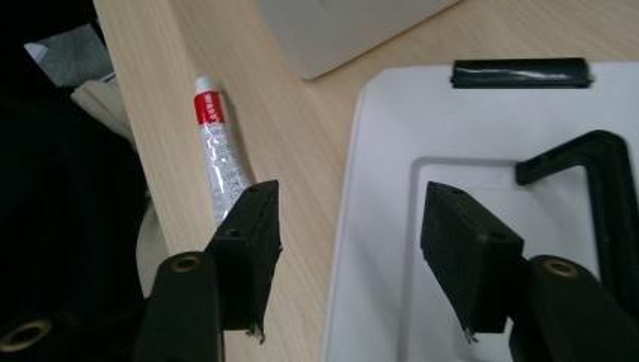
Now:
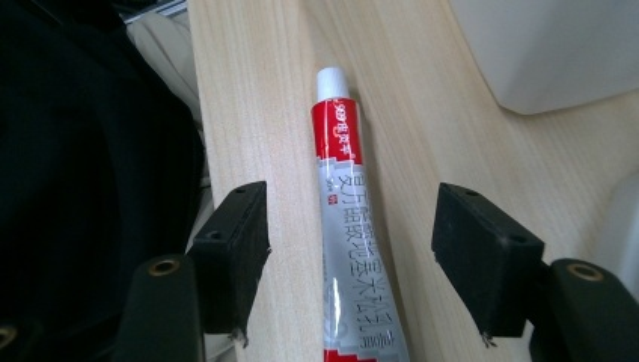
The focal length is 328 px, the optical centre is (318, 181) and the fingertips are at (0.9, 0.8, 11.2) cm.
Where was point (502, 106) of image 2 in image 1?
[300, 77]
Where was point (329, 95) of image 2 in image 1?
[202, 90]
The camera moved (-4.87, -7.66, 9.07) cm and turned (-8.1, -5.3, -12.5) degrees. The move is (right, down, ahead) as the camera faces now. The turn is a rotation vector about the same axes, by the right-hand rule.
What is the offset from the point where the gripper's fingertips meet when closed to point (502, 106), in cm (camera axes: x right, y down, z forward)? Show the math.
In image 1: (300, 77)
Lens distortion: small
With the camera's turn undone = (300, 77) rotated by (8.1, 5.3, 12.5) degrees = (360, 25)
Disparity in x = 360 - 502 = -142 px
Pixels from centre = 360 - 318 = 42 px
Depth = (focal length * move right - pixels from centre * move ahead) / disparity = (328 * (-4.87) - 42 * 9.07) / (-142) = (-1597.36 - 380.94) / (-142) = -1978.3 / (-142) = 13.9 cm
Right of the camera = (x - centre x) * depth / focal length = (502 - 318) * 13.9 / 328 = 7.8 cm
Down from the camera = (y - centre y) * depth / focal length = (106 - 181) * 13.9 / 328 = -3.2 cm
From the fingertips = (right, down, depth) - fingertips = (7.8, -3.2, 13.9) - (0.9, 0.8, 11.2) = (6.9, -4.0, 2.7) cm
Between the fingers? no
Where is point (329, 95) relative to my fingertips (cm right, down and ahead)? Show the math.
In image 1: (202, 90)
Lens distortion: small
With the camera's turn undone = (202, 90) rotated by (8.1, 5.3, 12.5) degrees = (257, 20)
Disparity in y = 20 - 95 = -75 px
Pixels from centre = 20 - 181 = -161 px
Depth = (focal length * move down - pixels from centre * move ahead) / disparity = (328 * (-7.66) - (-161) * 9.07) / (-75) = (-2512.48 - (-1460.27)) / (-75) = -1052.21 / (-75) = 14.0 cm
Right of the camera = (x - centre x) * depth / focal length = (329 - 318) * 14.0 / 328 = 0.5 cm
Down from the camera = (y - centre y) * depth / focal length = (95 - 181) * 14.0 / 328 = -3.7 cm
From the fingertips = (right, down, depth) - fingertips = (0.5, -3.7, 14.0) - (0.9, 0.8, 11.2) = (-0.4, -4.5, 2.8) cm
Between the fingers? no
